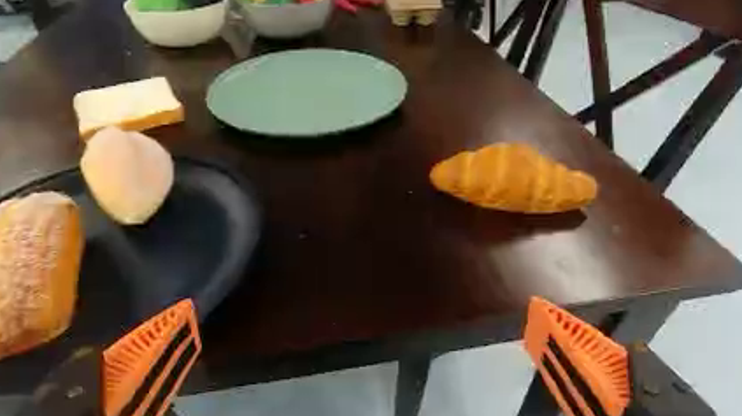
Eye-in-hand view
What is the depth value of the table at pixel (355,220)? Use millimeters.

362 mm

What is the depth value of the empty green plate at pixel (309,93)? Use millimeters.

539 mm

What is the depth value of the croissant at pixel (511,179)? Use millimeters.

351 mm

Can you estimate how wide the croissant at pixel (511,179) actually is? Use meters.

0.062 m

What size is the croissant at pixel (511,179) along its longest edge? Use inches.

5.4 in

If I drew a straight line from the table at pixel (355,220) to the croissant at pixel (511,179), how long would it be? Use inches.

5.3 in

